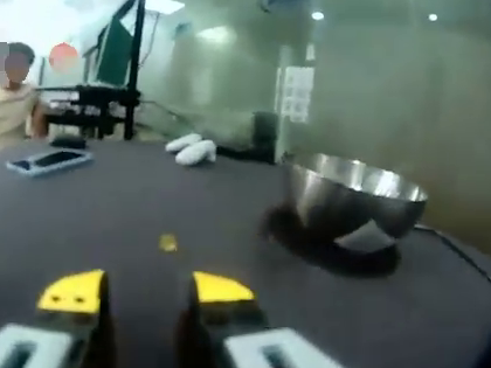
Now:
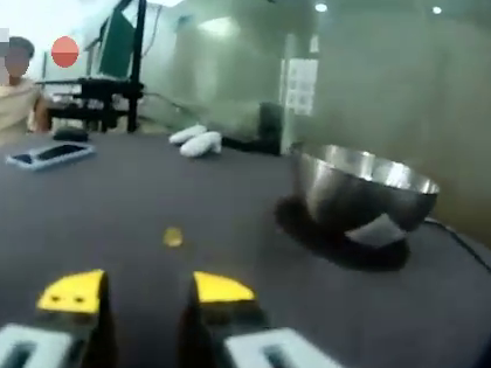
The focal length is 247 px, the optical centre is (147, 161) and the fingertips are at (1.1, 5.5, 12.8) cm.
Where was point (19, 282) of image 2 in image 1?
[19, 283]
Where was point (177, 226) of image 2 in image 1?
[172, 232]
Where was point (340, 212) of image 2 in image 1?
[331, 218]
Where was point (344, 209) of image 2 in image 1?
[335, 216]
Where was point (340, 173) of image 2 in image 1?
[330, 182]
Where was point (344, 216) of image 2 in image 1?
[334, 223]
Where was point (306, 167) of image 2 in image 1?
[297, 177]
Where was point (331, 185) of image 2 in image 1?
[321, 193]
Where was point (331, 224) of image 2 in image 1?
[322, 230]
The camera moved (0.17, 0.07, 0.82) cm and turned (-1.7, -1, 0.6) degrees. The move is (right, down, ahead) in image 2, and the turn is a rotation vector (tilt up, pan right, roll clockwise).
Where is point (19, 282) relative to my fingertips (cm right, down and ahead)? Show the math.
Same point in image 1: (19, 283)
Lens distortion: too large to triangulate
Depth by eye ≈ 13.7 cm
Right of the camera ≈ -8.7 cm
Down from the camera ≈ 8.2 cm
Offset = (right, down, depth) − fingertips = (-8.7, 8.2, 13.7) − (1.1, 5.5, 12.8) = (-9.8, 2.7, 0.9) cm
Between the fingers? no
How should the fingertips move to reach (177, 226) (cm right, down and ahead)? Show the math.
Same point in image 1: (172, 232)
Lens distortion: small
Corrected for the turn = (172, 232) rotated by (1.7, 1, -0.6) degrees = (177, 224)
Disparity in y = 224 − 226 = -2 px, too small to triangulate
Depth by eye ≈ 23.9 cm
Right of the camera ≈ 3.1 cm
Down from the camera ≈ 6.5 cm
Offset = (right, down, depth) − fingertips = (3.1, 6.5, 23.9) − (1.1, 5.5, 12.8) = (2.0, 1.0, 11.1) cm
Between the fingers? no
